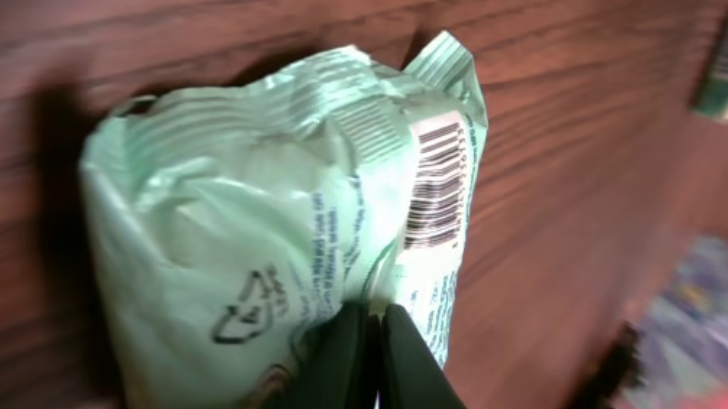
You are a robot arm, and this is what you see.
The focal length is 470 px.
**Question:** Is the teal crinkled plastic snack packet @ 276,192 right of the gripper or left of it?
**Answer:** left

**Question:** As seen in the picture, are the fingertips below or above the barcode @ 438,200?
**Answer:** below

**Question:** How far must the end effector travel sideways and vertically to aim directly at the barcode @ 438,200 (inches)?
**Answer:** 0.6 inches right, 1.0 inches up

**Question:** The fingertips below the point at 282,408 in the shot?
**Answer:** no

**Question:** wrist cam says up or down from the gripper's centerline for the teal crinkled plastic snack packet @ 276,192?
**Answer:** up

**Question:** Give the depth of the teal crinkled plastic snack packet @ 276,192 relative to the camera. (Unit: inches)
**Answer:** 2.5 inches

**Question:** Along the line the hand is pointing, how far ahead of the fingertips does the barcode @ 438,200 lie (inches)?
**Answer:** 0.2 inches

